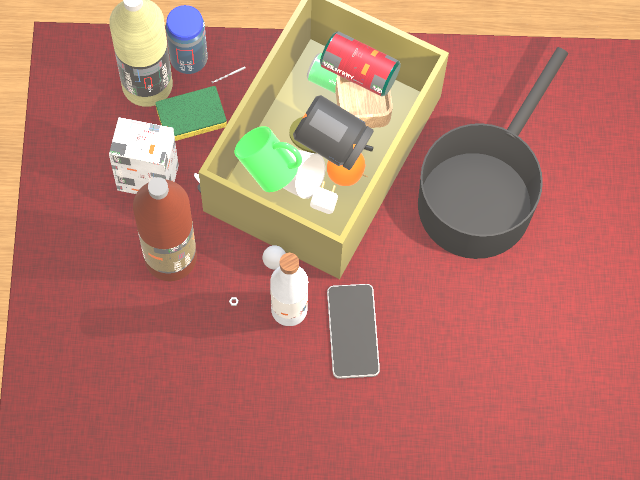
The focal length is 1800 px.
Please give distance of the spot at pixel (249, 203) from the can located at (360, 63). About 0.30 m.
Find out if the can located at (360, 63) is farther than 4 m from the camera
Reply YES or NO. NO
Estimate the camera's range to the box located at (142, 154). Its depth is about 2.90 m.
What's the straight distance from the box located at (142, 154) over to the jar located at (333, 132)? Around 0.31 m.
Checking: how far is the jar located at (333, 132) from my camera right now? 2.90 m or so.
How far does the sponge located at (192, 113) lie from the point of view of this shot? It's 3.07 m away.
